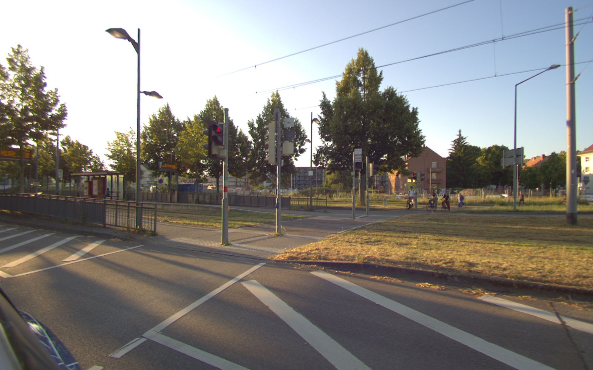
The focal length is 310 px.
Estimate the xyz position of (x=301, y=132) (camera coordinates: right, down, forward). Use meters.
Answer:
(1.15, -5.77, 35.21)

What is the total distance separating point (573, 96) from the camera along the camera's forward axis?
1234cm

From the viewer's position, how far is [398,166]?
30.7 metres

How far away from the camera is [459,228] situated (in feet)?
36.9

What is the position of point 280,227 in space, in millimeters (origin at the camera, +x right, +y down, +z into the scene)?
(-460, 1680, 12288)

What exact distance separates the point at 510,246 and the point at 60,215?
50.3 feet

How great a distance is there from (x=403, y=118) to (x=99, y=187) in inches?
1265

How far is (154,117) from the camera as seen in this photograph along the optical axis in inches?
1743

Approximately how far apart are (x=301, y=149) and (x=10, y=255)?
29.9 metres

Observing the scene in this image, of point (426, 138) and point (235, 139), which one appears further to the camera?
point (235, 139)

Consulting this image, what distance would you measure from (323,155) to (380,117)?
700 cm

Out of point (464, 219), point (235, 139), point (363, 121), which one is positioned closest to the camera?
point (464, 219)

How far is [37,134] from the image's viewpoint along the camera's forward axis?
15156mm

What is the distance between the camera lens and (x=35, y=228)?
38.9 ft

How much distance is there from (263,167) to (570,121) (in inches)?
1123

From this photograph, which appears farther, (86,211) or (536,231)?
(86,211)

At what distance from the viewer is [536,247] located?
7.11m

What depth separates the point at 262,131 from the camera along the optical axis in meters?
34.1

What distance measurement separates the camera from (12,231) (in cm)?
1125

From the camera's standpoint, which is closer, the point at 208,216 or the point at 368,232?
the point at 368,232

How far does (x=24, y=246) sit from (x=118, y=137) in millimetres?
24810

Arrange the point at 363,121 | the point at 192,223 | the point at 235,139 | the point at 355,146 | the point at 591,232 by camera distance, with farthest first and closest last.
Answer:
the point at 235,139 → the point at 355,146 → the point at 363,121 → the point at 192,223 → the point at 591,232

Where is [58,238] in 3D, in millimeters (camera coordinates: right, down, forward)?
(-7197, 1649, 9510)
